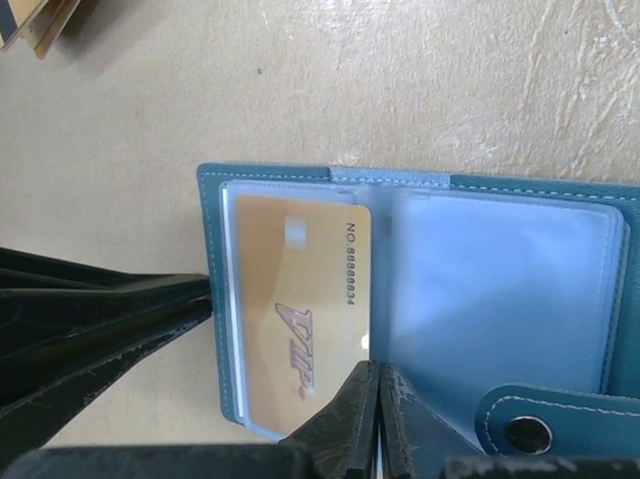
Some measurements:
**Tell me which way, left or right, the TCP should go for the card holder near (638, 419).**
right

